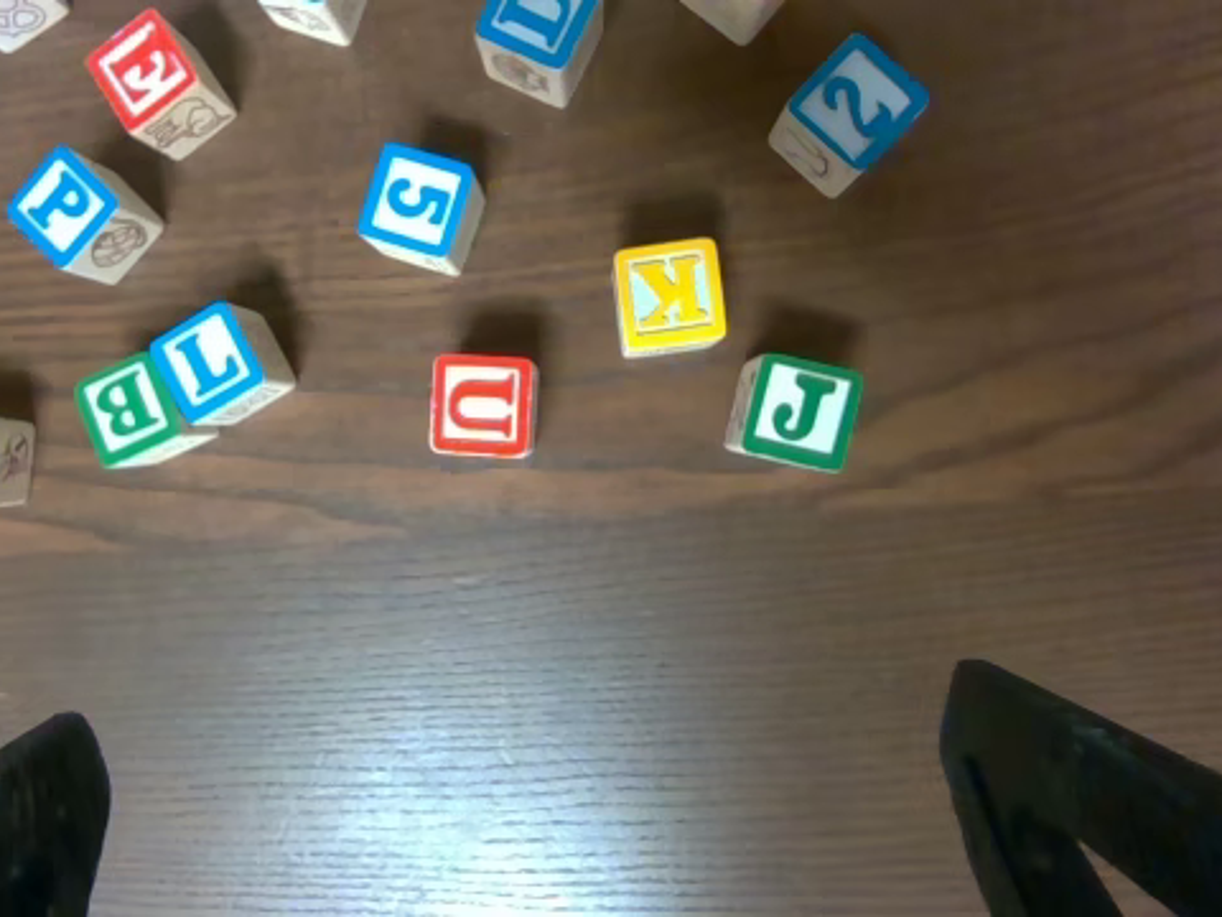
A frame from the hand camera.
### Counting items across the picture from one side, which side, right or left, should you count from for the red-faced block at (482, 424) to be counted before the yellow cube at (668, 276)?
Left

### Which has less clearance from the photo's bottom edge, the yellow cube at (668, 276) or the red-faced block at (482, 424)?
The red-faced block

